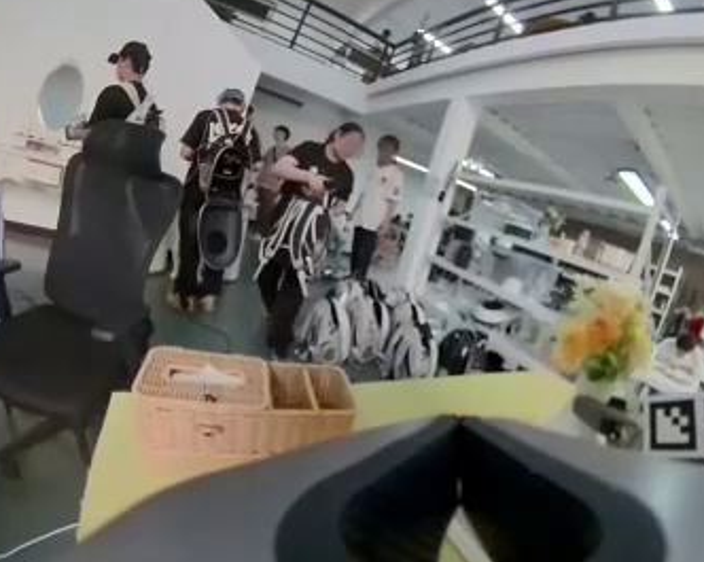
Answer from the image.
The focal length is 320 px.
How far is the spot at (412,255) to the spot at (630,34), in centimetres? 260.8 centimetres.
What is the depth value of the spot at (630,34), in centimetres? 117.4 centimetres.
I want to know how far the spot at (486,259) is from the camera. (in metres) 2.604 metres.
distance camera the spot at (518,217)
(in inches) 86.3 inches.
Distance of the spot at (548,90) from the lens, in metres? 1.886 metres.
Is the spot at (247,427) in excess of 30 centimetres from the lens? Yes.
